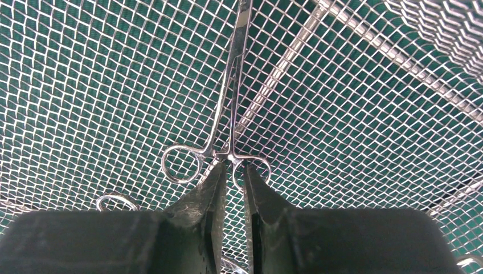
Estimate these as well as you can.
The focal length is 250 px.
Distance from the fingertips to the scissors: 0.021 m.
